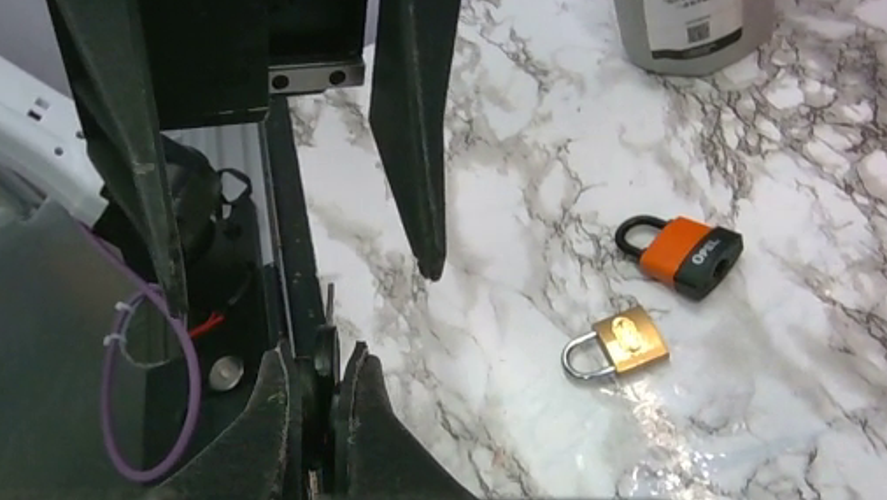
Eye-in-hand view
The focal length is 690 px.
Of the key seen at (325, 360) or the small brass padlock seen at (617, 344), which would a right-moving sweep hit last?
the small brass padlock
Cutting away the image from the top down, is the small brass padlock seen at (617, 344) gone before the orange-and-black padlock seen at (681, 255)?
no
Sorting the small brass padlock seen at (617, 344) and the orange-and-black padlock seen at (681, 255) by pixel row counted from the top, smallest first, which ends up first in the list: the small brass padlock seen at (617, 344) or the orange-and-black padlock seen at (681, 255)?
the orange-and-black padlock
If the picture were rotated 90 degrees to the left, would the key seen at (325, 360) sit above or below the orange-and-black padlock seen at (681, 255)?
below
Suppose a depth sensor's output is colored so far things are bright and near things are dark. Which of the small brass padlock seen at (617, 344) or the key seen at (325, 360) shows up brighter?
the small brass padlock
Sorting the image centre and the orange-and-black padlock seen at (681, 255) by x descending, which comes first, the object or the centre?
the object
